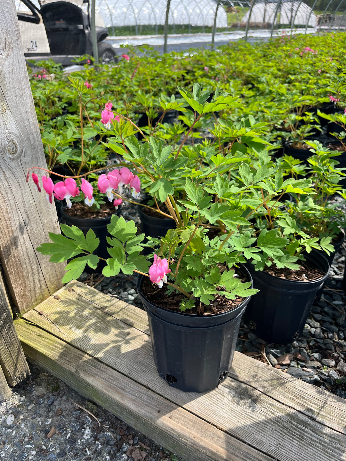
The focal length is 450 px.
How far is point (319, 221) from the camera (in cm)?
94.4
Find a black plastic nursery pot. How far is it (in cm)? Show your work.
Position in the image: (193, 343)
Edge pixels: (150, 329), (232, 357)
Span in the image = √((232 − 150)² + (357 − 329)²) = 87 px
Physical span ≈ 13.2 cm
Distance = focal length × physical span / span in the image = 450 × 13.2 / 87 = 68.3 cm
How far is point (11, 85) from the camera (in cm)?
71.6
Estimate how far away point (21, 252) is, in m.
0.795
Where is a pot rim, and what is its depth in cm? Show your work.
Position in the image: (198, 315)
Edge pixels: (140, 296), (249, 298)
Span in the image = √((249 − 140)² + (298 − 296)²) = 109 px
Physical span ≈ 15.8 cm
Distance = focal length × physical span / span in the image = 450 × 15.8 / 109 = 65.2 cm
